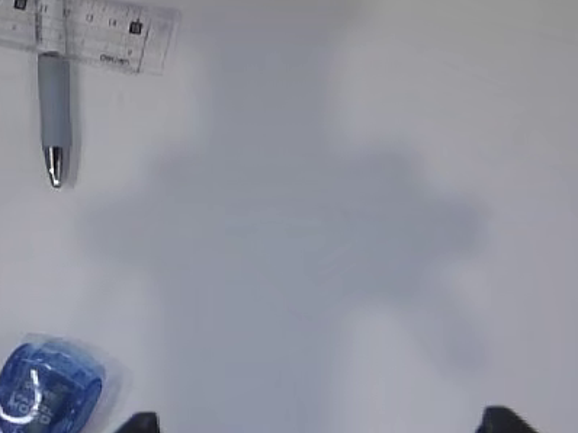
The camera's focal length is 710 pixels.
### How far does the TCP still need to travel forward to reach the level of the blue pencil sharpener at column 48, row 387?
Close to 14.2 cm.

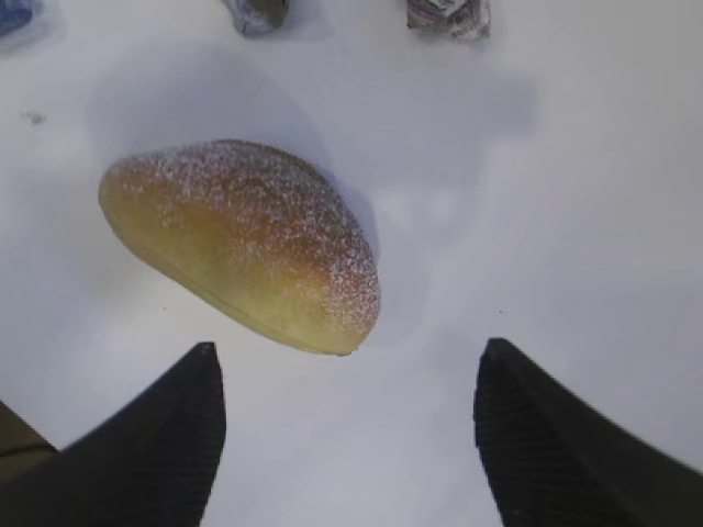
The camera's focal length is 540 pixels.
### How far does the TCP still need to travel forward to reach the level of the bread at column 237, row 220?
Close to 6.6 cm.

